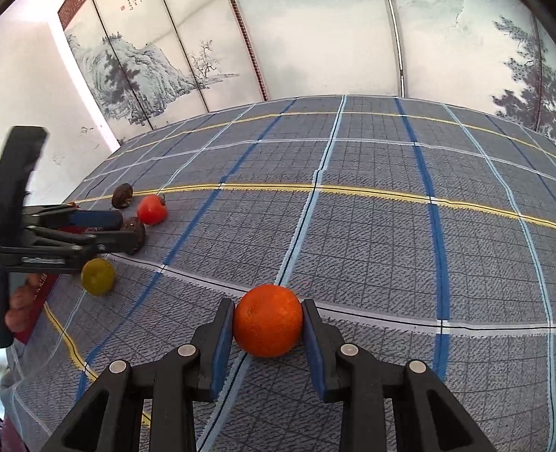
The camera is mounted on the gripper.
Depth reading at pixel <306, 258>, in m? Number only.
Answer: 0.157
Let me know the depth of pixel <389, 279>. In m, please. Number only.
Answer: 0.131
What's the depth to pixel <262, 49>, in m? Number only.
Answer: 0.650
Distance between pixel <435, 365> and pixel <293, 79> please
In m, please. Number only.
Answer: 0.857
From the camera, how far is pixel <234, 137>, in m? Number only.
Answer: 0.358
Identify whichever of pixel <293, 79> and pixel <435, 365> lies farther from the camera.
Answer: pixel <293, 79>
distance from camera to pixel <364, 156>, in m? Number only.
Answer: 0.233
